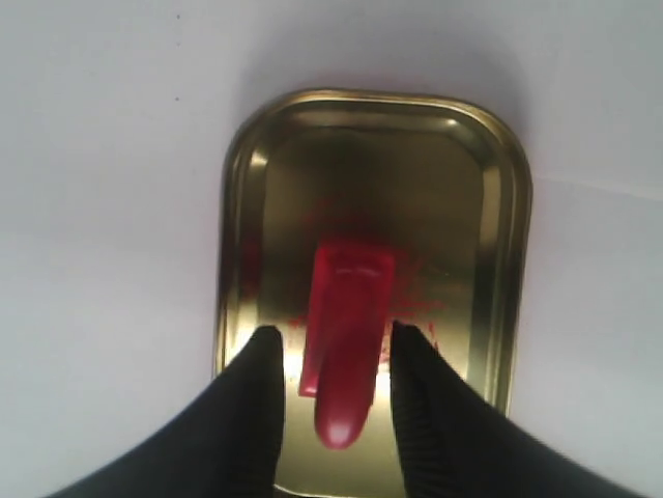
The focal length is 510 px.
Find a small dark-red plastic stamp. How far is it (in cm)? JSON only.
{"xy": [348, 311], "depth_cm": 12.7}
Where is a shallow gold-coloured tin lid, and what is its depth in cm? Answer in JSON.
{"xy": [512, 206], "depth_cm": 15.2}
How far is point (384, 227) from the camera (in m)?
0.157
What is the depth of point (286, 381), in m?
0.161
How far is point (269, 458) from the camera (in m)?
0.099
